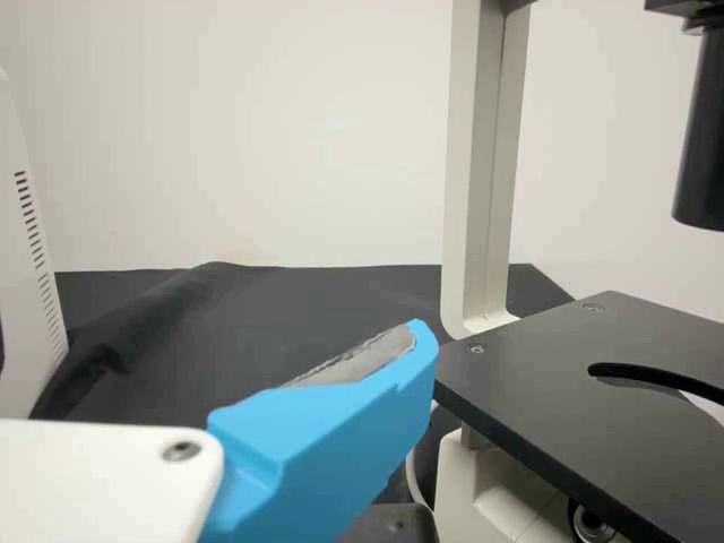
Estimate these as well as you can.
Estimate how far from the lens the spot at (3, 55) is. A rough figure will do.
36 in.
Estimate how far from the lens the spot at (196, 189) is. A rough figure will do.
38 in.
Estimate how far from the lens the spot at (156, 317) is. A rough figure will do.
27 in.
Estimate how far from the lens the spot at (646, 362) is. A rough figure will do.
10 in.
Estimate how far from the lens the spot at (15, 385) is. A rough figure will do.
18 in.
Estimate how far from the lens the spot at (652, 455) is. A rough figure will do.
7 in.
